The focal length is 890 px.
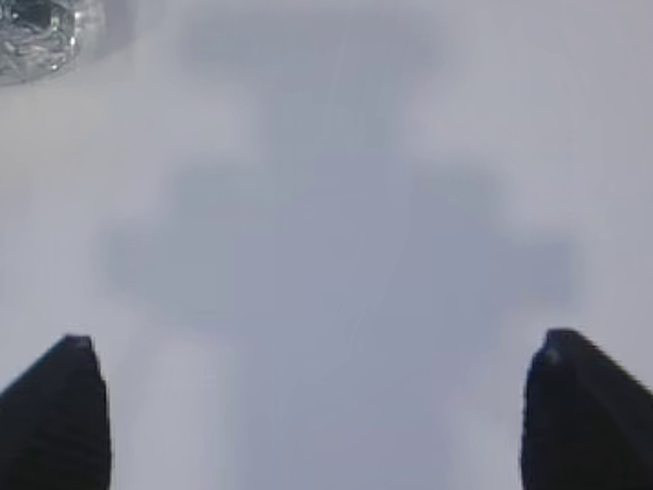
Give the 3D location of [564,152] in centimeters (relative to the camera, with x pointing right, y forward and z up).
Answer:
(8.4, 31.7, 3.3)

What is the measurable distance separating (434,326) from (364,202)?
0.166 feet

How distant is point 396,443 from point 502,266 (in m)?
0.071

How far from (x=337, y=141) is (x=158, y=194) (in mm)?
71

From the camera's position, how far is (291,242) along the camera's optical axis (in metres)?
0.328

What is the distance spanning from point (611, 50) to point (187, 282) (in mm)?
175

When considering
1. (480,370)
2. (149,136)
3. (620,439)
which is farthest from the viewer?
(149,136)

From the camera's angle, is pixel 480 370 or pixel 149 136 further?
pixel 149 136

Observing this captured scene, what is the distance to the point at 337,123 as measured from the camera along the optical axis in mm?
331

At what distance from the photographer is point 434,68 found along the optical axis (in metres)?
0.329

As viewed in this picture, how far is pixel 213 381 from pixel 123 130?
0.102 meters

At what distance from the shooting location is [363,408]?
12.43 inches

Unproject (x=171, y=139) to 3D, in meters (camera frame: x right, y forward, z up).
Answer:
(-0.060, 0.341, 0.040)

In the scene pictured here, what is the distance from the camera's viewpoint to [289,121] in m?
0.335

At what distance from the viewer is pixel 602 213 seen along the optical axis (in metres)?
0.312

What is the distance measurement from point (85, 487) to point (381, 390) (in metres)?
0.212

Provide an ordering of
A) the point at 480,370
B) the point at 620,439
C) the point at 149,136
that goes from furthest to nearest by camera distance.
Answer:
the point at 149,136 > the point at 480,370 > the point at 620,439

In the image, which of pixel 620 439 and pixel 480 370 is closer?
pixel 620 439

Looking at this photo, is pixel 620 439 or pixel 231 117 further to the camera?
pixel 231 117

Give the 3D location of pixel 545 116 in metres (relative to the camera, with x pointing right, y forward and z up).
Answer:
(0.078, 0.319, 0.046)

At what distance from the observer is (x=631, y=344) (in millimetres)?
305

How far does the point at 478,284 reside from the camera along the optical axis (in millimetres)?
315

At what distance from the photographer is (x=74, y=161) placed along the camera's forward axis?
13.63 inches
